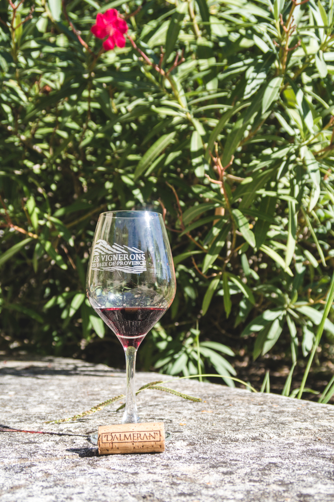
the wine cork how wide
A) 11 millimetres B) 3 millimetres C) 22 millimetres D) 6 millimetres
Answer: C) 22 millimetres
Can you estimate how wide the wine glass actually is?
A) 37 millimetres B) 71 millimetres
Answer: B) 71 millimetres
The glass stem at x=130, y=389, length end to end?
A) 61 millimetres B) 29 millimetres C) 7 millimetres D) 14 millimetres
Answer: A) 61 millimetres
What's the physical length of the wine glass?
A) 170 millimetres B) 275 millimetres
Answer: A) 170 millimetres
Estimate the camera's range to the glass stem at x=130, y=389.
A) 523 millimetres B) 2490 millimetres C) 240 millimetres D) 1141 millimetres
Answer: A) 523 millimetres
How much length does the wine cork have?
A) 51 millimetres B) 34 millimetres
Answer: A) 51 millimetres
